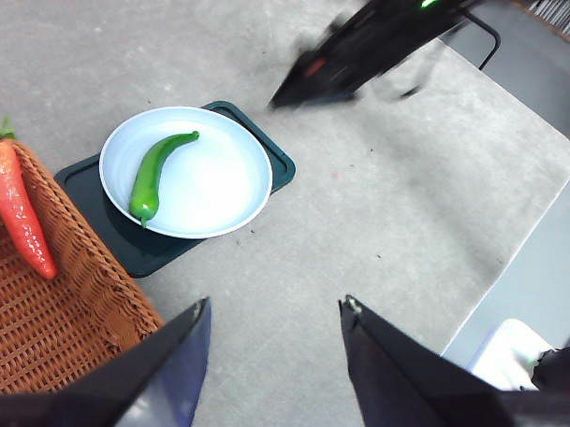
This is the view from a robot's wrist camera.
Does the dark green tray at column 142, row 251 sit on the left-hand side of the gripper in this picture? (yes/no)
yes
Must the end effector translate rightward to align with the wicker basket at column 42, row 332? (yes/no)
no
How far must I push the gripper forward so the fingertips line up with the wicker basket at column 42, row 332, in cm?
Around 21.3 centimeters to go.
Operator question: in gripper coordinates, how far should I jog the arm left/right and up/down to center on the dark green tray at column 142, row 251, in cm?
The gripper should go 14.4 centimeters left and 11.5 centimeters down.
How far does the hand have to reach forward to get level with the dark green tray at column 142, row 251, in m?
The dark green tray at column 142, row 251: 0.302 meters.
